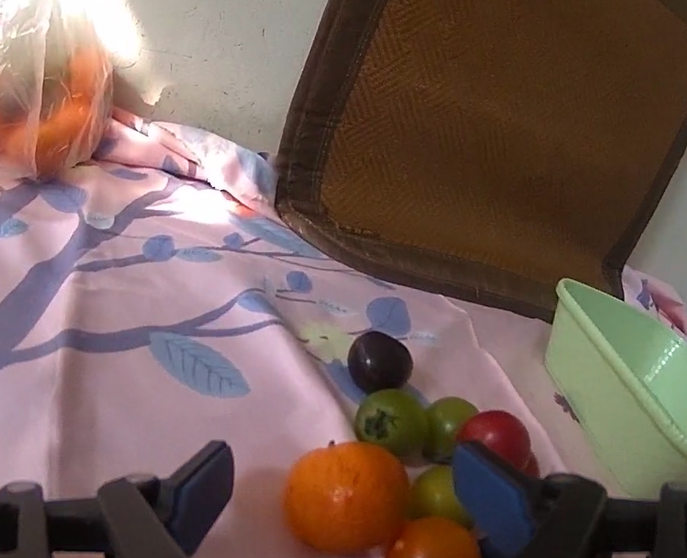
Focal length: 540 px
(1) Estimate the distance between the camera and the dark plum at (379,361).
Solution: approx. 23.2 cm
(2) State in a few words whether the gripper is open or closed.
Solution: Open
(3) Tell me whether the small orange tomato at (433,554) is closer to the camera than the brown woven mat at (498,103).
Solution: yes
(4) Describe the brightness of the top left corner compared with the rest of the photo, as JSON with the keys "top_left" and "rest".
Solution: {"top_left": "overexposed by bright light", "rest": "moderately lit"}
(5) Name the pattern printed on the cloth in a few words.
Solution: Branches and leaves
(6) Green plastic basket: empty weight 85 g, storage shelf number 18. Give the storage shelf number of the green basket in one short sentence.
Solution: The green basket's storage shelf number is 18.
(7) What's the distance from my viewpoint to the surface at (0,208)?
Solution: approx. 22.4 cm
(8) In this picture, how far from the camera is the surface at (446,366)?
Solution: approx. 28.8 cm
